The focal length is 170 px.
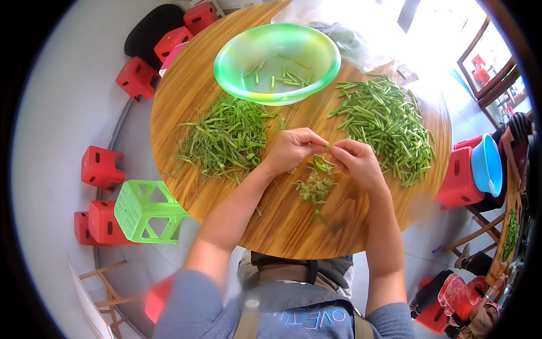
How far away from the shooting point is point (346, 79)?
1.301 feet

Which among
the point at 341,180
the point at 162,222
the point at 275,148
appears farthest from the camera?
the point at 162,222

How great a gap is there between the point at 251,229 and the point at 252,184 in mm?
106

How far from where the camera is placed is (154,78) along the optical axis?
1252 mm

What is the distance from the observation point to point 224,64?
13.65 inches

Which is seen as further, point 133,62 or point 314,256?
point 133,62

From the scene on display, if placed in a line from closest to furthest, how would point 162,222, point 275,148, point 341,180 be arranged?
point 275,148 < point 341,180 < point 162,222

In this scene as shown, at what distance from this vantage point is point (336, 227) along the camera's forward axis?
334mm

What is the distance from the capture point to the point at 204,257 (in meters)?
0.263

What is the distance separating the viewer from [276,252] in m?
0.337

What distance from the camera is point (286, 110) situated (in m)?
0.393

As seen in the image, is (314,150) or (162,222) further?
(162,222)

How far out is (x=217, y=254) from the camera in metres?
0.281

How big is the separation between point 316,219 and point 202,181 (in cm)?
27.3

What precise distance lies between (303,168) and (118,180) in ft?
4.736

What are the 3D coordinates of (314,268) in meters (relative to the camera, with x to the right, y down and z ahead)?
(0.101, 0.244, 0.396)

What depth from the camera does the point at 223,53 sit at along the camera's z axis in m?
0.346

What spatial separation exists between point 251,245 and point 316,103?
36.2cm

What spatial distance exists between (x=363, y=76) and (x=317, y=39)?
17.0 centimetres

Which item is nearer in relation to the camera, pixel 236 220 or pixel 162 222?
pixel 236 220

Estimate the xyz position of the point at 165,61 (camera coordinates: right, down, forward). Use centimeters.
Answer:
(-78.0, -80.4, 84.6)

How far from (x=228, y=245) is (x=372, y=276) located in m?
0.307

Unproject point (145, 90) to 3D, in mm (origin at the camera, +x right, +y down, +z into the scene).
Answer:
(-1355, -876, 1258)
